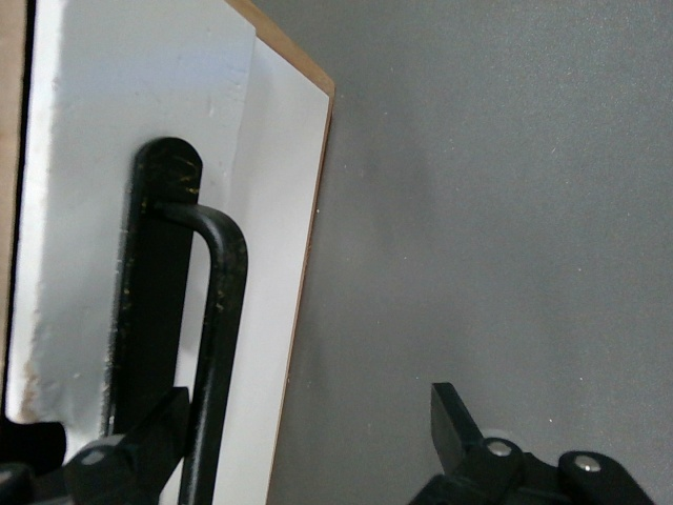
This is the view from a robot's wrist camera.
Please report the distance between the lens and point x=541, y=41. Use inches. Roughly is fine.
9 in
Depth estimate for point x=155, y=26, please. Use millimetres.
134 mm
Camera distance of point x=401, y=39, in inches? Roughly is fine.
10 in
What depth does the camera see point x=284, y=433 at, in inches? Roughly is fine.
12 in
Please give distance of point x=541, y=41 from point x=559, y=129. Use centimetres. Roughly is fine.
5 cm
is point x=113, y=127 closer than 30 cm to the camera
Yes
